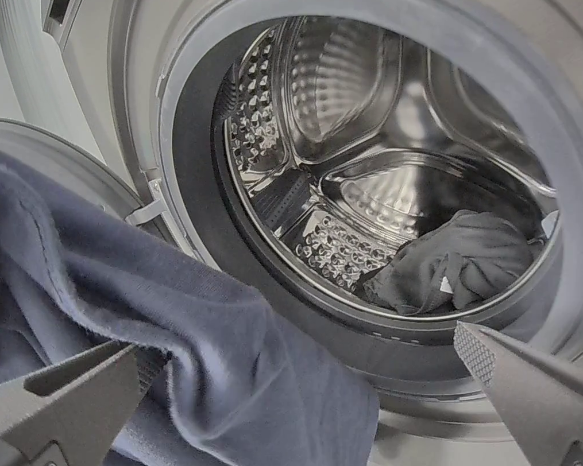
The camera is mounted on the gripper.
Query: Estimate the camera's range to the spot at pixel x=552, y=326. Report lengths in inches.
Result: 5
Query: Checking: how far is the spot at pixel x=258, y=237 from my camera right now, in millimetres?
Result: 350
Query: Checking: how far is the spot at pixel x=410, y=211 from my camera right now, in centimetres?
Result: 51
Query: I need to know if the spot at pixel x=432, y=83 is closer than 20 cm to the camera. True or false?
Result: false
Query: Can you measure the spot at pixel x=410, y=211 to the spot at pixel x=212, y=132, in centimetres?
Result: 38
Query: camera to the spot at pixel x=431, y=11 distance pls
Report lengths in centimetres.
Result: 8
